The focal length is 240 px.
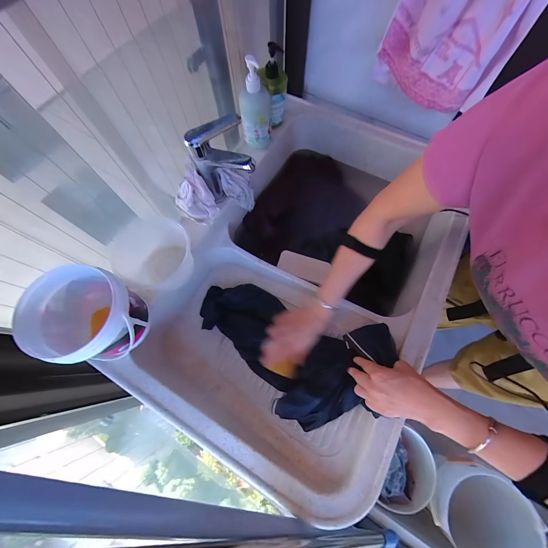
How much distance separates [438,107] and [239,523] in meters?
0.870

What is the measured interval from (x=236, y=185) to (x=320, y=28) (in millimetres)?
454

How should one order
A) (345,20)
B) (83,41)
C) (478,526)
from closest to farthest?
(83,41) < (345,20) < (478,526)

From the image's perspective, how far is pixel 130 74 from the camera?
517mm

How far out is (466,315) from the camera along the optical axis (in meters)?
0.531

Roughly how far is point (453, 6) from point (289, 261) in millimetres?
579

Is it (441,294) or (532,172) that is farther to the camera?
(441,294)

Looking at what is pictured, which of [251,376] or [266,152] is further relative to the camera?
[266,152]

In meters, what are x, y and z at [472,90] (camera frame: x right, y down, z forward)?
(0.438, -0.406, 0.526)

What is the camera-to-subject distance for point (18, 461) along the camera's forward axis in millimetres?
530

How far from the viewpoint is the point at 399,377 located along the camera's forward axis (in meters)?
0.365

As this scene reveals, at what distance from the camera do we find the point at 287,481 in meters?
0.388

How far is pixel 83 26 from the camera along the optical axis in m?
0.418

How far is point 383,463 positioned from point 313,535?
0.151 meters

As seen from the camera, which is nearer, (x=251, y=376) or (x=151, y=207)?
(x=251, y=376)

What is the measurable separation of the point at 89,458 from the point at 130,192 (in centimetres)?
70.6

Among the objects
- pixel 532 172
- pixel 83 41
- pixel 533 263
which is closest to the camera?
pixel 532 172

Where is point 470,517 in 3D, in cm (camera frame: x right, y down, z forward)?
(68.9, 85.5, 83.4)

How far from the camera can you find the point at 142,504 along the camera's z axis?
0.210m

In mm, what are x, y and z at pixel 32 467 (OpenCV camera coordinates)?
(-552, 443, 544)

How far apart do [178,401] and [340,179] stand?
28.46 inches

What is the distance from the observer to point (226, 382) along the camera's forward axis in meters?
0.537

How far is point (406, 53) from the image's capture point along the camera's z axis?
1.750 feet
